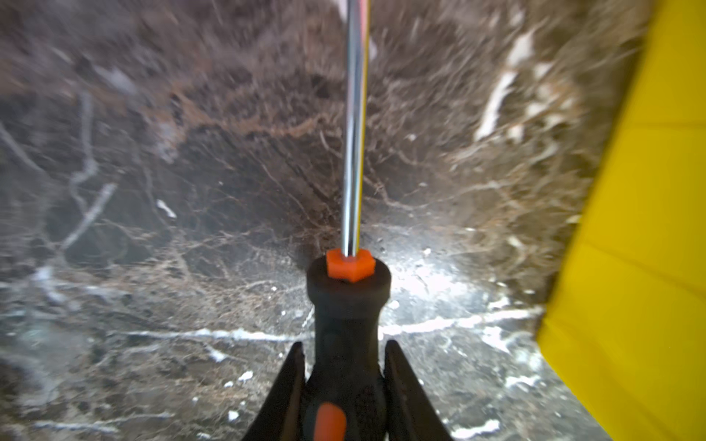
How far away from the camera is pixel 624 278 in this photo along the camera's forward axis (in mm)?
92

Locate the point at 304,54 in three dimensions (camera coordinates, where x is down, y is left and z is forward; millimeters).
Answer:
(-57, 16, 95)

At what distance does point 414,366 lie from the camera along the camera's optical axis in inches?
5.38

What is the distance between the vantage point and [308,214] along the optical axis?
112 mm

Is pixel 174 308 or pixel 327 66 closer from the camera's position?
pixel 327 66

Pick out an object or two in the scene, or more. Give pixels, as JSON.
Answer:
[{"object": "screwdriver", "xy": [346, 344]}]

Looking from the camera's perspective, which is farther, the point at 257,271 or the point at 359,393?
the point at 257,271

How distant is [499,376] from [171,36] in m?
0.216

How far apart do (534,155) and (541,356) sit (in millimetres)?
105

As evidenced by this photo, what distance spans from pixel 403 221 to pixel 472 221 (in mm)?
32

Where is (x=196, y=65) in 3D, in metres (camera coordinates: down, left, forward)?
(-0.053, 0.057, 0.094)

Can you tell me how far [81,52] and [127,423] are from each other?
181 mm

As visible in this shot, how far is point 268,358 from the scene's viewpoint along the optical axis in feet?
0.438

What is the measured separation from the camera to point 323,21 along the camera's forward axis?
0.301 ft

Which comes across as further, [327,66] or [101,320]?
[101,320]

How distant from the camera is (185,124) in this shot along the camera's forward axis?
10.1 centimetres

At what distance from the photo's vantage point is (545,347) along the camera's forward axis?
0.127 metres

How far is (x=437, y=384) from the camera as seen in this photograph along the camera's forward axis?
0.460 ft
